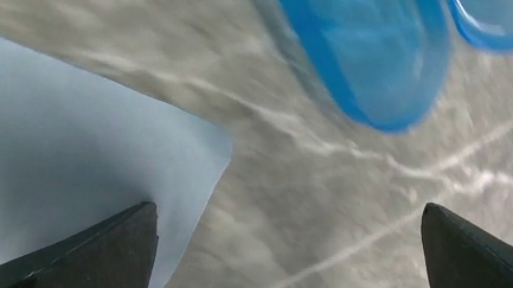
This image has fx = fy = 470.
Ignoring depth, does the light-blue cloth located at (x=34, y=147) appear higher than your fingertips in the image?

yes

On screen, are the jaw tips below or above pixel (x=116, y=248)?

above

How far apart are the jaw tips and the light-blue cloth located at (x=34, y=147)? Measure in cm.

7.4

